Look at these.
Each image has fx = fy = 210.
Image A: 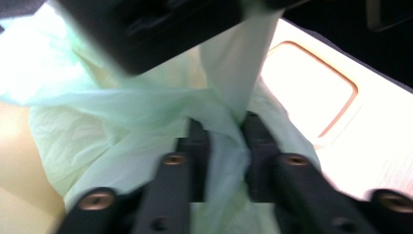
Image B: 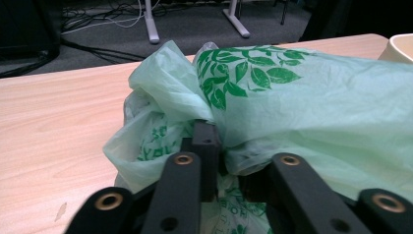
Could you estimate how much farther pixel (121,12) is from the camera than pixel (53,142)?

Just about 161.6 cm.

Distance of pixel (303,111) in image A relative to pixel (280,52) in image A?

Best guess: 11.3 cm.

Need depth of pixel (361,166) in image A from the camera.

The camera is 27.1 cm from pixel (361,166) in image A.

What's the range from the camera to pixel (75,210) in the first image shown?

I'd estimate 5.6 cm.

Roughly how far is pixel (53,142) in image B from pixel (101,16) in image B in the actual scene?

About 190.5 cm, straight-line.

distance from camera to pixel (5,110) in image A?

Maybe 26.4 cm.

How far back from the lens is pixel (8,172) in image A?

23.1 cm.

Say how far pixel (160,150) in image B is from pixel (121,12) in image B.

They're about 211.3 cm apart.

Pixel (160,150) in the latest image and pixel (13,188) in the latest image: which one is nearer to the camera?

That's pixel (160,150) in the latest image.

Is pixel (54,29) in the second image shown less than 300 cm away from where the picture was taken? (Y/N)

Y

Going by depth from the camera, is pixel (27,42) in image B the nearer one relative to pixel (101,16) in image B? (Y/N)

Y

